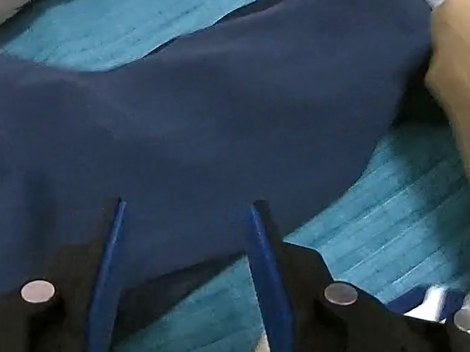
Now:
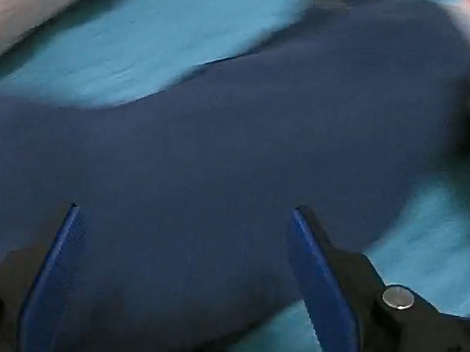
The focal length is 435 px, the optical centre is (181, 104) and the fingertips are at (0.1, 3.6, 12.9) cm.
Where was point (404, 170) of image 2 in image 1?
[361, 144]
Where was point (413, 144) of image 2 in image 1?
[370, 118]
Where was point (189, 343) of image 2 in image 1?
[136, 300]
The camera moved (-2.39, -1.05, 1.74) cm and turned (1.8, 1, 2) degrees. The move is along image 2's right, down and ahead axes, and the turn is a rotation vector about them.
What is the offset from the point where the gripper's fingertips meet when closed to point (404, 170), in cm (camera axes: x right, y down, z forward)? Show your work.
Same point in image 1: (361, 144)
Lens distortion: too large to triangulate
Estimated depth ≈ 18.9 cm
Right of the camera ≈ 10.8 cm
Down from the camera ≈ 3.2 cm
From the fingertips = (right, down, depth) − fingertips = (10.8, 3.2, 18.9) − (0.1, 3.6, 12.9) = (10.7, -0.4, 6.0) cm
Would the fingertips close on that exact spot? no
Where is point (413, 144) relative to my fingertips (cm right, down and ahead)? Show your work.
Same point in image 1: (370, 118)
Lens distortion: too large to triangulate
Estimated depth ≈ 18.9 cm
Right of the camera ≈ 11.3 cm
Down from the camera ≈ 2.0 cm
From the fingertips = (right, down, depth) − fingertips = (11.3, 2.0, 18.9) − (0.1, 3.6, 12.9) = (11.2, -1.6, 6.0) cm
Would the fingertips close on that exact spot? no
